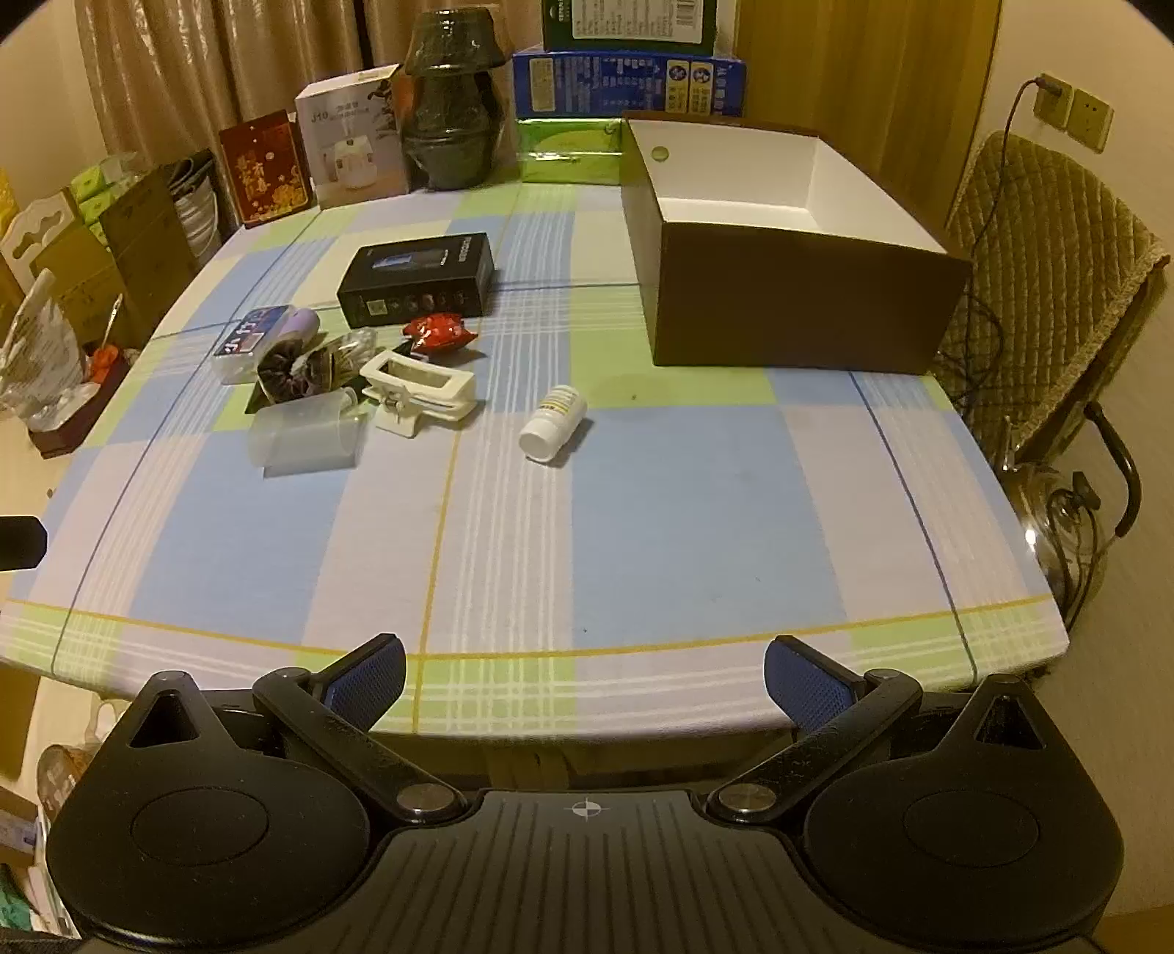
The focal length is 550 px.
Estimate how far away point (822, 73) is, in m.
0.62
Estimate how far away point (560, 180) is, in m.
0.63
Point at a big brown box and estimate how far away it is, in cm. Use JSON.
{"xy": [768, 249], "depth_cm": 31.7}
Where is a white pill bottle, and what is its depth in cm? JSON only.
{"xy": [560, 412], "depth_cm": 33.3}
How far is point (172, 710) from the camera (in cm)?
6.6
